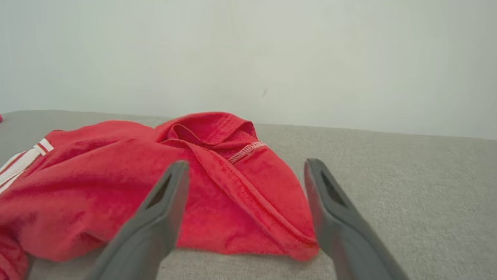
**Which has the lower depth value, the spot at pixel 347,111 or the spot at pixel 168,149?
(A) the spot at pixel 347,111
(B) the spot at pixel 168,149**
(B) the spot at pixel 168,149

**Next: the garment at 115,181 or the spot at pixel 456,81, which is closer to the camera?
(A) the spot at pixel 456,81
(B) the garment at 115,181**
(B) the garment at 115,181

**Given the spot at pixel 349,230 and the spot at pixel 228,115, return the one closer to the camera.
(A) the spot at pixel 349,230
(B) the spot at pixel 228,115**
(A) the spot at pixel 349,230

